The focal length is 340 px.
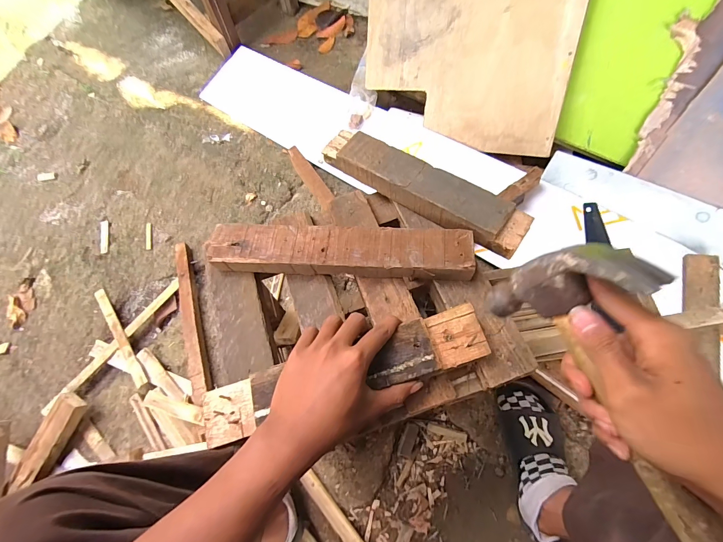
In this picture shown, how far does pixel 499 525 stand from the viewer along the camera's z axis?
648mm

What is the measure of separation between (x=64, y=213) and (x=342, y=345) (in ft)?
3.766

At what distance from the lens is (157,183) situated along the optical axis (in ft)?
3.388

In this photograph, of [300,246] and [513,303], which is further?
[300,246]

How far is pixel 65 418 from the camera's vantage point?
734mm

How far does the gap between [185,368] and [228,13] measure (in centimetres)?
108.1

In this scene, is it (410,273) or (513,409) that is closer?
(410,273)

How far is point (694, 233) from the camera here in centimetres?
71.6

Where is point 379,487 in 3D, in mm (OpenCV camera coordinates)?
(38, 443, 695)

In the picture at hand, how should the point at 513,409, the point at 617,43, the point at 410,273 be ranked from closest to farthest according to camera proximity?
the point at 410,273 < the point at 513,409 < the point at 617,43

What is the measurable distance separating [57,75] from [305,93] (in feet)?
3.209

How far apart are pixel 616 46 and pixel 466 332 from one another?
30.25 inches

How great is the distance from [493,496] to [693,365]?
0.611 m

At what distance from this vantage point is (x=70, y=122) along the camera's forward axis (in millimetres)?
1147

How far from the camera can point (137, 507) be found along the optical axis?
317 mm

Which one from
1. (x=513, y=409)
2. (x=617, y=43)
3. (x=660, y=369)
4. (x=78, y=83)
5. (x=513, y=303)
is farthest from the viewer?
(x=78, y=83)

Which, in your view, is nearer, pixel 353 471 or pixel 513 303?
pixel 513 303

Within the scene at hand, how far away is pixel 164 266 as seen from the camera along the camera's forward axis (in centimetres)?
93.5

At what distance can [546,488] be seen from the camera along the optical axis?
1.831 feet

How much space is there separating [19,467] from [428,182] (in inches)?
39.63

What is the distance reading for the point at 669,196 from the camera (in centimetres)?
72.2

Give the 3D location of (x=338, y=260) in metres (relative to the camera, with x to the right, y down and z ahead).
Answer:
(-0.028, -0.013, 0.414)

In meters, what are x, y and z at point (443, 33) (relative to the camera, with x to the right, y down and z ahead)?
(0.198, -0.575, 0.822)
